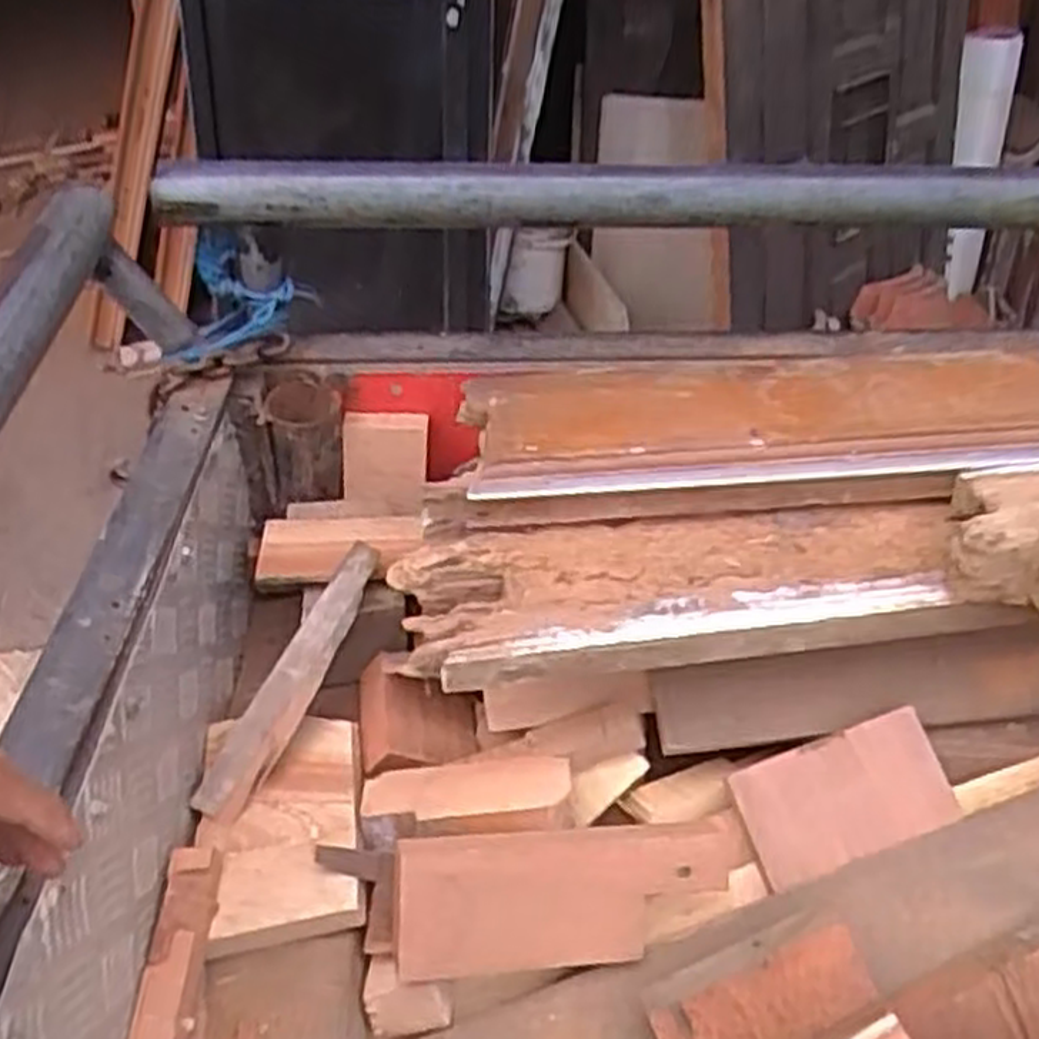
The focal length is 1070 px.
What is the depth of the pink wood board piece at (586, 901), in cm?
62.1
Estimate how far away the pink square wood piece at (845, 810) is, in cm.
66.6
